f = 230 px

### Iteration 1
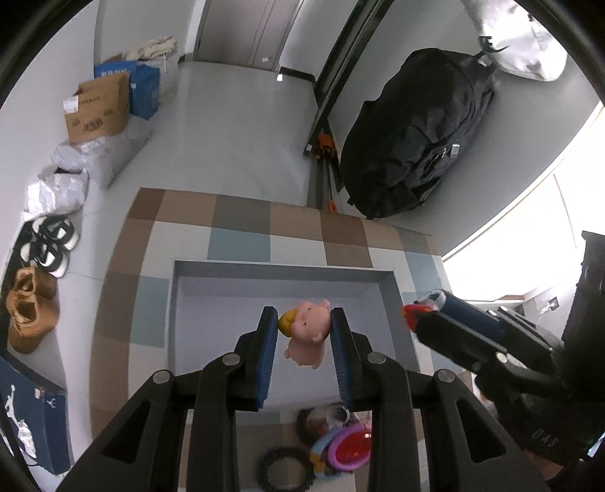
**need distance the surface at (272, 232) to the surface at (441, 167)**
~14.9 in

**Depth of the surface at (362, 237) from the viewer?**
~11.7 in

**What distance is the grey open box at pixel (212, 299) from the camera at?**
~7.5 in

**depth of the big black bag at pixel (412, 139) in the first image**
~14.4 in


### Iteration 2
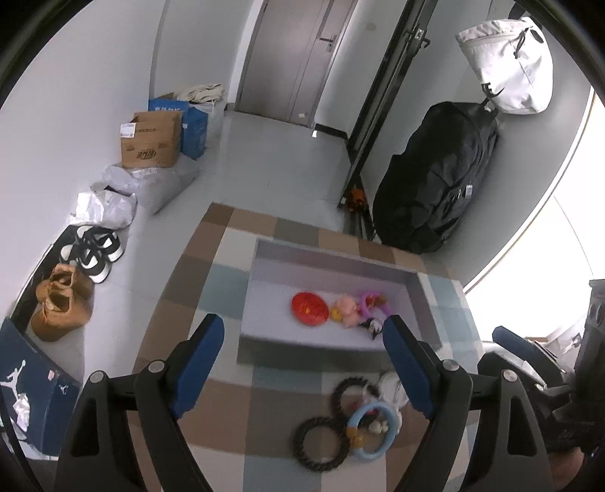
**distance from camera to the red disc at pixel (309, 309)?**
~9.4 in

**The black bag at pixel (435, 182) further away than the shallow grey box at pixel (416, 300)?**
yes

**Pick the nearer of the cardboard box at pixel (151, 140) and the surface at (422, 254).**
the surface at (422, 254)


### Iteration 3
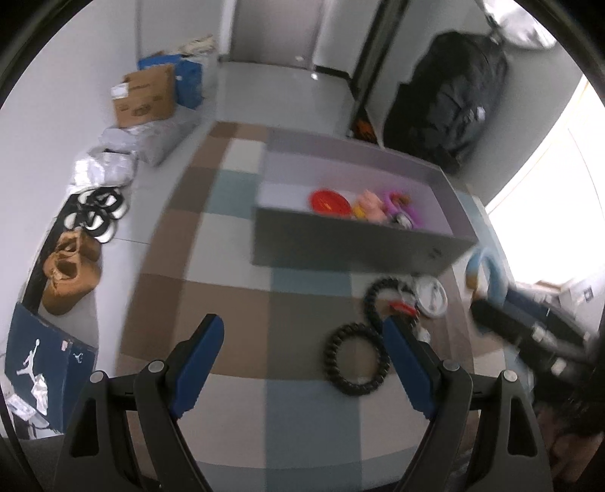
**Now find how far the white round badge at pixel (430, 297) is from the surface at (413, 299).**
~0.9 in

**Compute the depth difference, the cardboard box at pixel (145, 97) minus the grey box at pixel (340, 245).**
~17.9 in

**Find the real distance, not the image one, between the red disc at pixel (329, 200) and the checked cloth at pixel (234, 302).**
~5.0 in


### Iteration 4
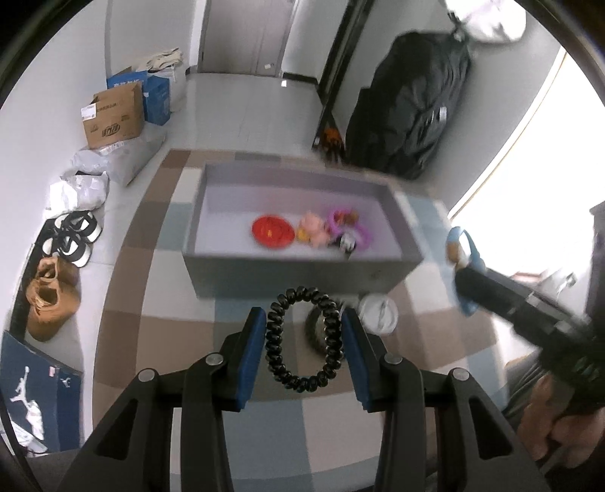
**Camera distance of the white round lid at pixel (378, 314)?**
~8.1 in

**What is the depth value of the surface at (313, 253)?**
~9.0 in

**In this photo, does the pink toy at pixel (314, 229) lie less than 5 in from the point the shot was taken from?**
no

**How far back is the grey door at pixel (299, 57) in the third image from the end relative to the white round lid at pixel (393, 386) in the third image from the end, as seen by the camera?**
~56.3 in

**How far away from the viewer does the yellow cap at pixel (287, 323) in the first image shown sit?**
~4.5 in


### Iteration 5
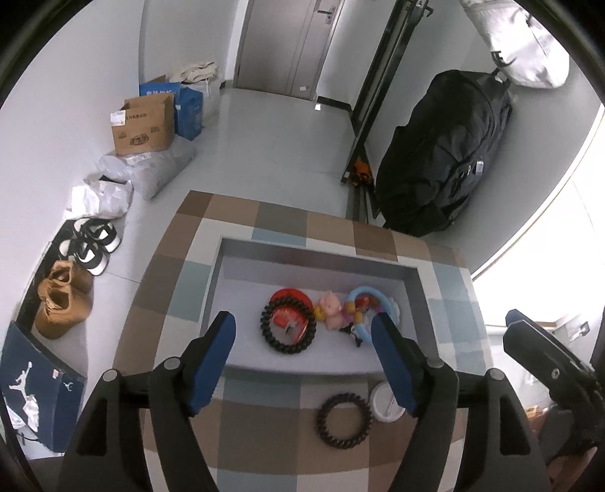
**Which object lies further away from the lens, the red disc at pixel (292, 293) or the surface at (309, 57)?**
the surface at (309, 57)

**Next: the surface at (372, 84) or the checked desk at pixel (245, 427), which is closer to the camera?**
the checked desk at pixel (245, 427)

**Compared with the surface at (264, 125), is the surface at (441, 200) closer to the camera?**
yes

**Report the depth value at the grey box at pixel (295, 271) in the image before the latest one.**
~6.1 in

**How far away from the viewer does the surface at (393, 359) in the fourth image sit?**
~3.0 in

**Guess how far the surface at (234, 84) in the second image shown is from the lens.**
~71.8 in

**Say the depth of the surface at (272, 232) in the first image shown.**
~10.0 in

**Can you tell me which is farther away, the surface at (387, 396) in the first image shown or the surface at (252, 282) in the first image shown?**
the surface at (252, 282) in the first image shown

